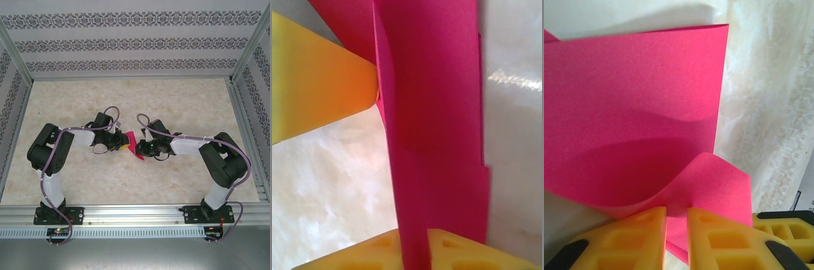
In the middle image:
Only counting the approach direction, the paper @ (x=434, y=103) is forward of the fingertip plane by 0.022 meters.
